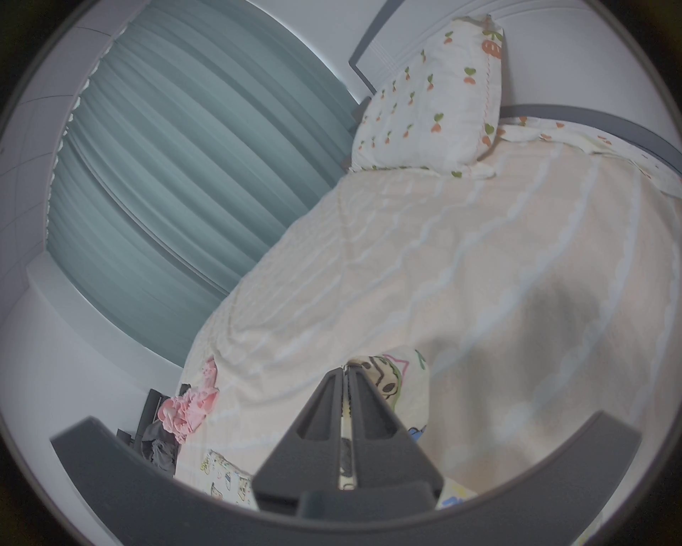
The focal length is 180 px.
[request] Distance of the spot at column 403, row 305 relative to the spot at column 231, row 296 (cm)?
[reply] Roughly 104.6 cm
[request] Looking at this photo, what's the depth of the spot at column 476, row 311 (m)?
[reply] Roughly 0.144 m
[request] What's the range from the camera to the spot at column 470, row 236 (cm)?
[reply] Roughly 19.5 cm
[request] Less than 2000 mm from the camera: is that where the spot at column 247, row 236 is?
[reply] Yes
